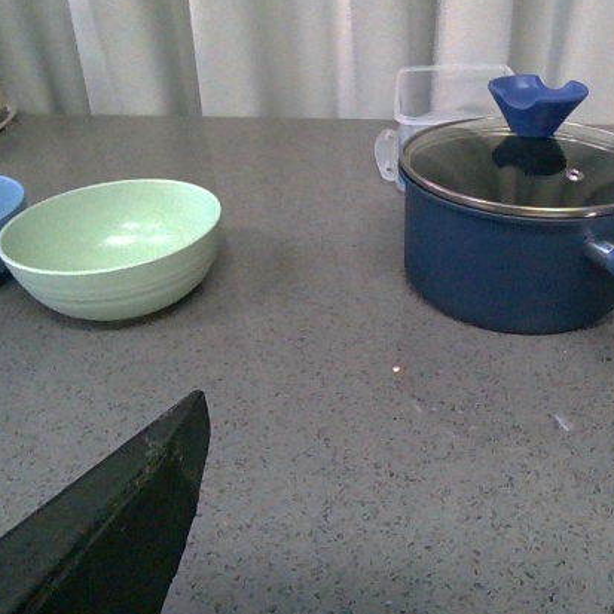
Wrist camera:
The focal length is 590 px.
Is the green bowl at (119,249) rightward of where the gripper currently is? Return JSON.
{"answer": false}
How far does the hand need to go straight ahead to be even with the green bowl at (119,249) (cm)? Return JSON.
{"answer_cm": 31.1}
